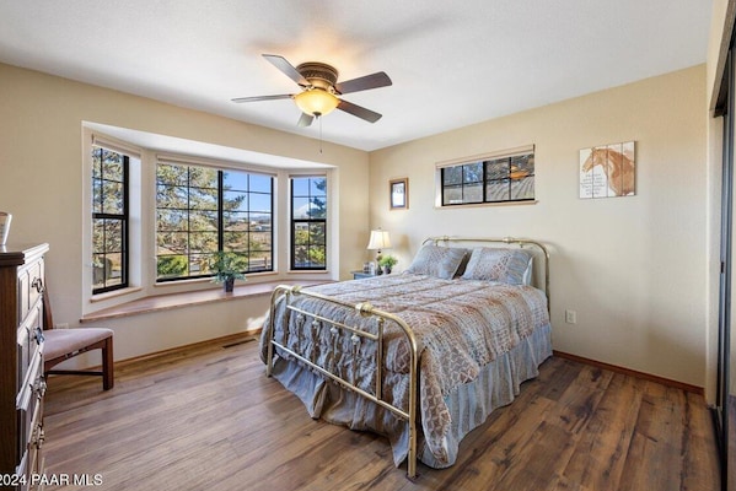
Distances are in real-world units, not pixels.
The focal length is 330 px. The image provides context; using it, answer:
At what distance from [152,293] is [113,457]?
7.65 ft

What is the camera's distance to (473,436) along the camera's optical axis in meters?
1.97

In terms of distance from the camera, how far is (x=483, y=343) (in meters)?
2.10

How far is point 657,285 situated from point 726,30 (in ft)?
6.20

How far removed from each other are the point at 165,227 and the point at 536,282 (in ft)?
13.7

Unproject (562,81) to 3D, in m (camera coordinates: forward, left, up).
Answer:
(2.67, -1.62, 1.36)

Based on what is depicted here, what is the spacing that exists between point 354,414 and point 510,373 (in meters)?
1.16

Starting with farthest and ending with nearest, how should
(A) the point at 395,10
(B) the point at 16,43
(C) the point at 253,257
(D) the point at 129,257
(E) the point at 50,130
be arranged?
1. (C) the point at 253,257
2. (D) the point at 129,257
3. (E) the point at 50,130
4. (B) the point at 16,43
5. (A) the point at 395,10

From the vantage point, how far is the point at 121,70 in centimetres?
252

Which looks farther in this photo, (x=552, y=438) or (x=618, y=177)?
(x=618, y=177)

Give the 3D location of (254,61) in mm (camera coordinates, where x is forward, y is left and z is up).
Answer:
(2372, 818, 1335)

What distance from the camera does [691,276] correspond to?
2453mm

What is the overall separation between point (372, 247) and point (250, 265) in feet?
5.66

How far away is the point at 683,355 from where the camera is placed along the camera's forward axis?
249 cm

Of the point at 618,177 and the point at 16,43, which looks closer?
the point at 16,43

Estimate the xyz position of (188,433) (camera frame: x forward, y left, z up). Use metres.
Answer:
(2.03, 1.09, -1.15)

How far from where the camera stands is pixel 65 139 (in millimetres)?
2713

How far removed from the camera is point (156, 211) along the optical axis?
3801 millimetres

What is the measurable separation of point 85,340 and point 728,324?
3.91m

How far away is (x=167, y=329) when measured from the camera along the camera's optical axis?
3.32 meters

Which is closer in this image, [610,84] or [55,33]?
[55,33]

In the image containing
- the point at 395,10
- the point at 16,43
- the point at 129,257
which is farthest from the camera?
the point at 129,257

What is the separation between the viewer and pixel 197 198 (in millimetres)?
4129
